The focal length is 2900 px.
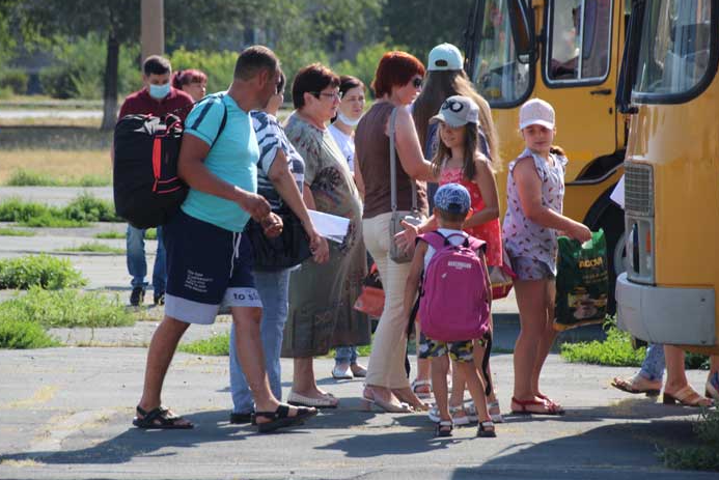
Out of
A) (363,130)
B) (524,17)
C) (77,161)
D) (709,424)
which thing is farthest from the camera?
(77,161)

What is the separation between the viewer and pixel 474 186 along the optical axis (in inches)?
592

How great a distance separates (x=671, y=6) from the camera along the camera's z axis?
1415 centimetres

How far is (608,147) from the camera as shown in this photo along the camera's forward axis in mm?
23068

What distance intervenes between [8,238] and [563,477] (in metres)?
24.3

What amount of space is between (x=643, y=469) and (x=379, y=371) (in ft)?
11.1

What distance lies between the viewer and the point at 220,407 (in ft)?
53.2

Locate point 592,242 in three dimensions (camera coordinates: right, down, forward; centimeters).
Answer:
(128, 1, 1590)

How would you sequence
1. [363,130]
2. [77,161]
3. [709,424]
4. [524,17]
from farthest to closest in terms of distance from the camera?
[77,161] → [524,17] → [363,130] → [709,424]

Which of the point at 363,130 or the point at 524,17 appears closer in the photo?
the point at 363,130

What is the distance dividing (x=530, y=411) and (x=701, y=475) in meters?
3.39

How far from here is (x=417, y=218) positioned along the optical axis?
15.8 m

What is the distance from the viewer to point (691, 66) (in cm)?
1347

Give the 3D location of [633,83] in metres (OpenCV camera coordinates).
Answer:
(1.40, -0.80, 14.79)

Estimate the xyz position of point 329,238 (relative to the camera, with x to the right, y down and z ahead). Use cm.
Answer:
(-17, -1, 1593)

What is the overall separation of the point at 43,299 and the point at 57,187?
96.5 feet

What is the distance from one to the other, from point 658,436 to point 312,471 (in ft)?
8.40

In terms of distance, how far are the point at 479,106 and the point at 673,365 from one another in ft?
6.98

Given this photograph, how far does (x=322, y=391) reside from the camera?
17.2 meters

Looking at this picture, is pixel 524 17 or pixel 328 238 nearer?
pixel 328 238

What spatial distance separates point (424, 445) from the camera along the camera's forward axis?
45.6 feet

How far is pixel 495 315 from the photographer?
25.5m

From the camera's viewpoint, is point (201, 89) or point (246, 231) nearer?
point (246, 231)
